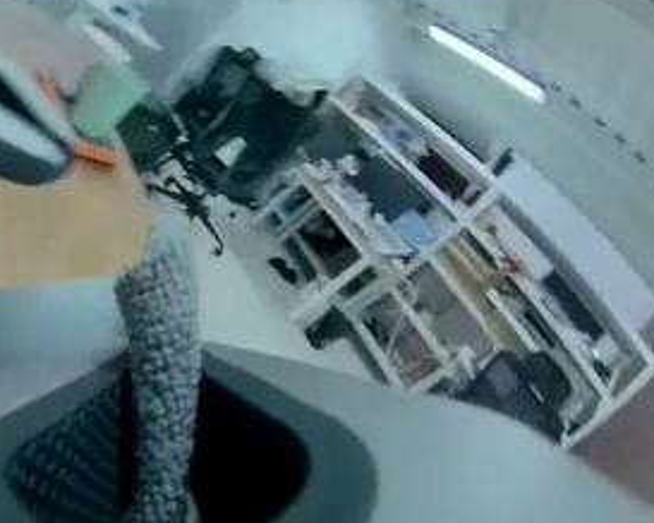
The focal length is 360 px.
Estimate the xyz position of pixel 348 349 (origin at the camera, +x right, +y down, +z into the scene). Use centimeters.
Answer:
(19.5, 73.4, 331.4)

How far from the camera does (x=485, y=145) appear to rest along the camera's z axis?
4571mm

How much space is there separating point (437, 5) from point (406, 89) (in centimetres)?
123.5

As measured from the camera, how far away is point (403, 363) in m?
3.522

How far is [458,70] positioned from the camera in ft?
13.336

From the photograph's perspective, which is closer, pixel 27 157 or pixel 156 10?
pixel 27 157

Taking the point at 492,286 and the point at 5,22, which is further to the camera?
the point at 492,286

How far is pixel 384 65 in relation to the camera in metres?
4.085

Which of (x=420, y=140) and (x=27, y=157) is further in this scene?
(x=420, y=140)

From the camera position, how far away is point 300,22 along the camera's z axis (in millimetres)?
2838

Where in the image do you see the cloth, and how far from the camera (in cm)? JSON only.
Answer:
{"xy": [159, 435], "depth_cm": 8.6}

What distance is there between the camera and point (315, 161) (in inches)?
124.49

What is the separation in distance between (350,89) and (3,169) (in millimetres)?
4100

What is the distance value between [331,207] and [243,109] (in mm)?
1168

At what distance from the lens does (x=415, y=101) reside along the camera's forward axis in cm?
453.0

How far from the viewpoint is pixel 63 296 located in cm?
14.0

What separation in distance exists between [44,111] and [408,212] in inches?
122.19

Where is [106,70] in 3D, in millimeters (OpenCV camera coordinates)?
(-254, -226, 338)
